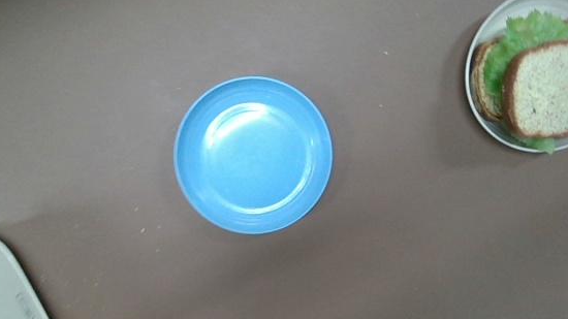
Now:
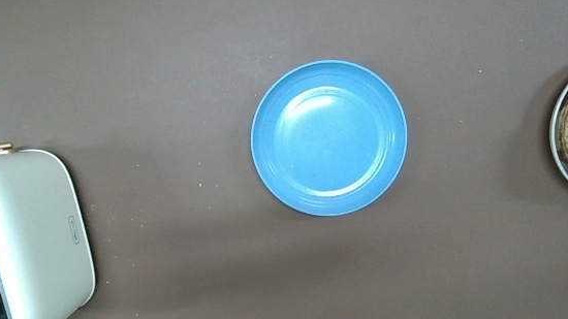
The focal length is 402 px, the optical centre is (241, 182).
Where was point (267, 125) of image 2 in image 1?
[191, 156]
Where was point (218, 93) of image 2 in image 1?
[136, 136]
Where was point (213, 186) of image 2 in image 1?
[155, 228]
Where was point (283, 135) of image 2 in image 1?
[210, 162]
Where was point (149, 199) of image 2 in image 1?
[96, 256]
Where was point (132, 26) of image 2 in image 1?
[36, 91]
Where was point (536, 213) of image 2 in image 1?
[477, 177]
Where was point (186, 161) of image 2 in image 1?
[123, 210]
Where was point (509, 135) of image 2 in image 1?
[431, 108]
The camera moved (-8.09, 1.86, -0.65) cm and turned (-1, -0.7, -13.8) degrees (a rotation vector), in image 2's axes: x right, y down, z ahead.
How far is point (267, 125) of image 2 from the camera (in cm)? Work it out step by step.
Match in image 1: (191, 156)
Lens distortion: small
Corrected for the turn = (191, 156) rotated by (1, 0.7, 13.8) degrees = (204, 138)
Disparity in x = 204 - 267 = -63 px
Pixels from centre = 204 - 241 = -37 px
Depth = (focal length * move right - pixels from centre * move ahead) / disparity = (402 * (-8.09) - (-37) * (-0.65)) / (-63) = (-3252.18 - 24.05) / (-63) = -3276.23 / (-63) = 52.0 cm
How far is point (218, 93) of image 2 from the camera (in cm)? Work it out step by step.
Match in image 1: (136, 136)
Lens distortion: small
Corrected for the turn = (136, 136) rotated by (1, 0.7, 13.8) degrees = (156, 106)
Disparity in x = 156 - 218 = -62 px
Pixels from centre = 156 - 241 = -85 px
Depth = (focal length * move right - pixels from centre * move ahead) / disparity = (402 * (-8.09) - (-85) * (-0.65)) / (-62) = (-3252.18 - 55.25) / (-62) = -3307.43 / (-62) = 53.3 cm
